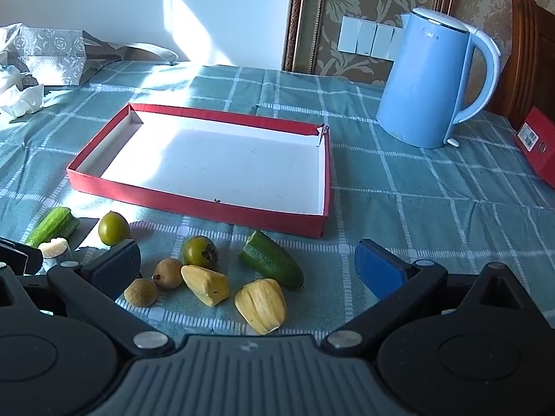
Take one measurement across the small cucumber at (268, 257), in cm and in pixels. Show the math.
Actual size ≈ 6.7 cm
Edge pixels: (246, 242), (303, 282)
Size in the image = sqrt((303 - 246)^2 + (282 - 242)^2) = 70 px
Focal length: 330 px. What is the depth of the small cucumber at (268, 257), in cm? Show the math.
Depth = focal length * actual size / size in the image = 330 * 6.7 / 70 = 31.6 cm
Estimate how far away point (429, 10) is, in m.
0.46
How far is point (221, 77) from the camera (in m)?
0.69
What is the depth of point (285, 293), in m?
0.30
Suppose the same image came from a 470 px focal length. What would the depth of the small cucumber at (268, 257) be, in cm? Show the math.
Depth = focal length * actual size / size in the image = 470 * 6.7 / 70 = 45.0 cm
